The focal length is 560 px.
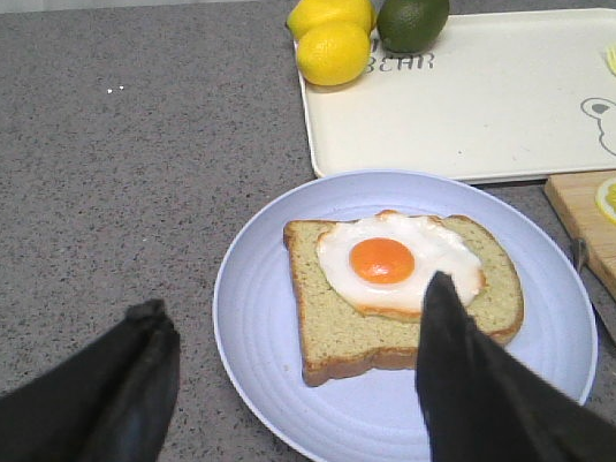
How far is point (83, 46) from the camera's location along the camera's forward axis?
611 mm

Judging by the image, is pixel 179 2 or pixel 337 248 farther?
pixel 179 2

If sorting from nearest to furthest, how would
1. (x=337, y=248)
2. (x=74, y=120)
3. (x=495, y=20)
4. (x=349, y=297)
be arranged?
1. (x=349, y=297)
2. (x=337, y=248)
3. (x=74, y=120)
4. (x=495, y=20)

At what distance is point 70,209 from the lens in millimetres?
440

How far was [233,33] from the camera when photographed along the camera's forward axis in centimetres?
62.7

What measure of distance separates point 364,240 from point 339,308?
0.164 feet

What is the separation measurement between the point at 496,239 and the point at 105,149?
33.1 cm

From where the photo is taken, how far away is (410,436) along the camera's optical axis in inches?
12.36

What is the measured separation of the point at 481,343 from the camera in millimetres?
97

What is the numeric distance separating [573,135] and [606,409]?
0.835 feet

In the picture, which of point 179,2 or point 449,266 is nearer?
point 449,266

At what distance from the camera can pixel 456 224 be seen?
1.275ft

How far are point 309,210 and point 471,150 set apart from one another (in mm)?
163

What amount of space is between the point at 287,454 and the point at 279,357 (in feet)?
0.182

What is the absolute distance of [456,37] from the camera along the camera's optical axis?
61.0cm

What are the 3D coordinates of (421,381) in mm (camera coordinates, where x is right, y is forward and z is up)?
(24, 118, -31)

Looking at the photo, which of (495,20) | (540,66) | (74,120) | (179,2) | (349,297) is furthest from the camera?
(179,2)

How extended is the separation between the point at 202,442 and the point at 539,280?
23.1cm

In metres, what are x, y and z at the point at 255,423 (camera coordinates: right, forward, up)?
(-0.030, 0.324, -0.109)

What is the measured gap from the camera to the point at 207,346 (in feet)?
1.178

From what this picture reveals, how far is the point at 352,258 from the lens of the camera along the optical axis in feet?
1.178

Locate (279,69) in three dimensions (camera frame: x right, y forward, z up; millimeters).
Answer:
(-30, 575, 165)

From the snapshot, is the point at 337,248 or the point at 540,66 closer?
the point at 337,248
